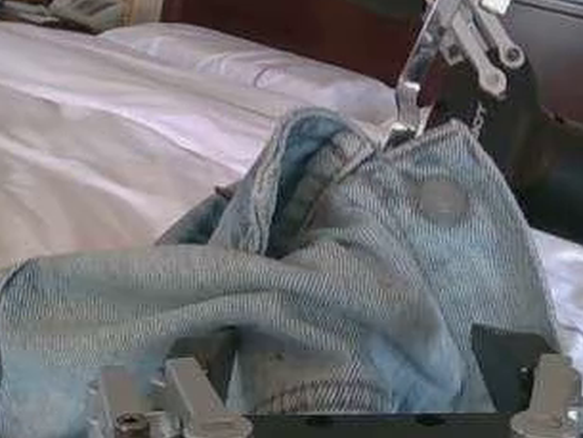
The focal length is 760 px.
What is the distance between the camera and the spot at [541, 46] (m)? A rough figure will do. Approximately 1.93 m.
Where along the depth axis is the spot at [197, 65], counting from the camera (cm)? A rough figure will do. That's 199 cm.
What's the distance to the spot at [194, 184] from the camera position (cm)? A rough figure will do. 102 cm from the camera.
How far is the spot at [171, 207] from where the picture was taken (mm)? Close to 928 mm.
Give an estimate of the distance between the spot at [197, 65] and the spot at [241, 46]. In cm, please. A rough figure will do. I get 24 cm.
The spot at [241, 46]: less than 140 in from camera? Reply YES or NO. YES
